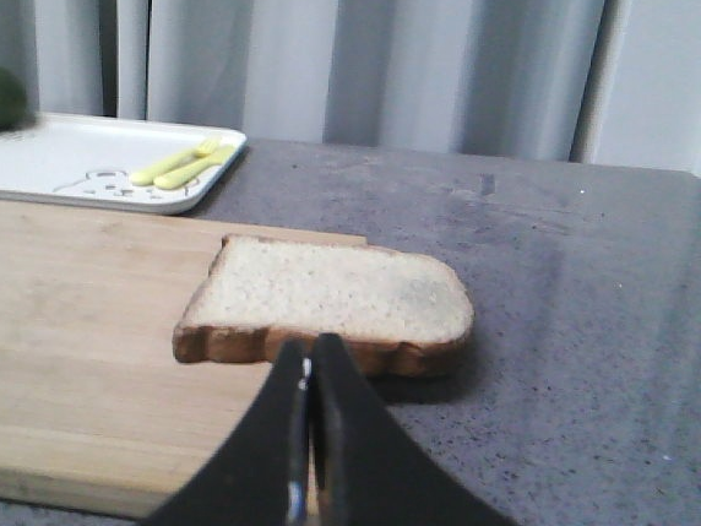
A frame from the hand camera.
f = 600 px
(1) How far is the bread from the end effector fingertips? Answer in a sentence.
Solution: The distance from the fingertips to the bread is 18.6 cm.
